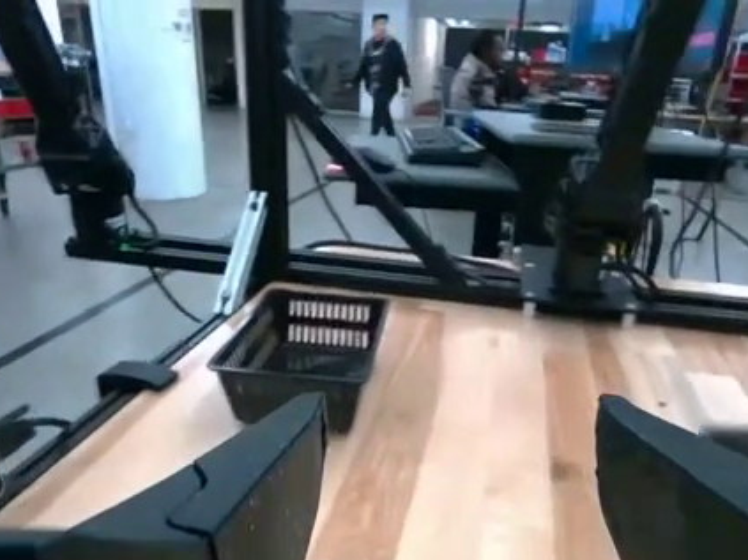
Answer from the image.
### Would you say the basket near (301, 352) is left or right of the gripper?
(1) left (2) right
(1)

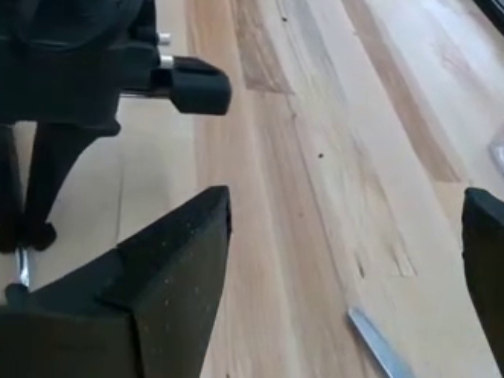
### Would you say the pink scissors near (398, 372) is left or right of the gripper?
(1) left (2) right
(2)

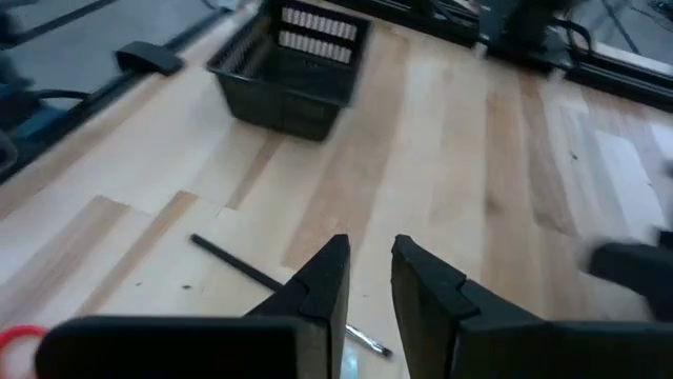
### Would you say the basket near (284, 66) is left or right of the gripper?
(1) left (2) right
(1)

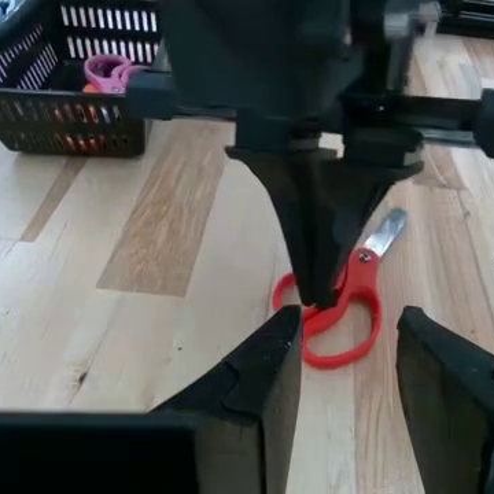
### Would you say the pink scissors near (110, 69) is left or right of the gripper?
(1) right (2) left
(2)

